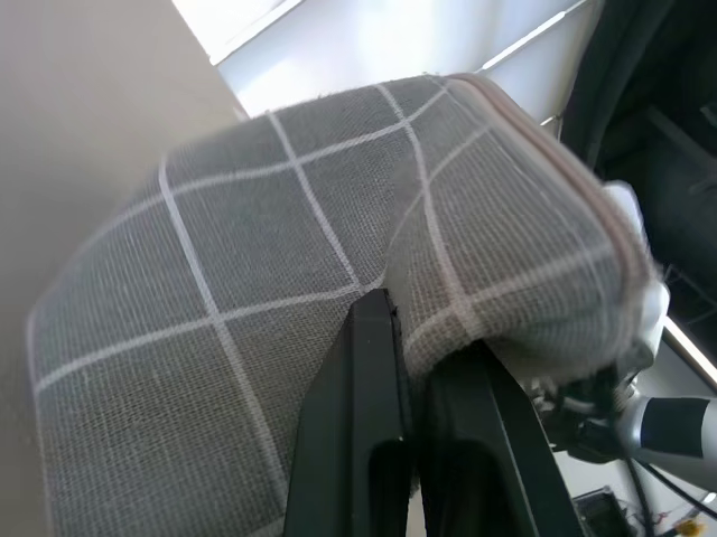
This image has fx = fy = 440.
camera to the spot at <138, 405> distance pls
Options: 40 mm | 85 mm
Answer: 85 mm
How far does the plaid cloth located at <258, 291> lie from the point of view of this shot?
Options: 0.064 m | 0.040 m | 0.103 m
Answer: 0.103 m
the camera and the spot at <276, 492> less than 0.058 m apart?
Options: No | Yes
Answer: No
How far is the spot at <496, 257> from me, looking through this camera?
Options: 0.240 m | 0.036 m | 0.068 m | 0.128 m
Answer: 0.068 m
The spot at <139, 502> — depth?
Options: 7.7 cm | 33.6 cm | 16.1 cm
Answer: 7.7 cm
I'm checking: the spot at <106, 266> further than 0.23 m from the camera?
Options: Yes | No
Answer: No
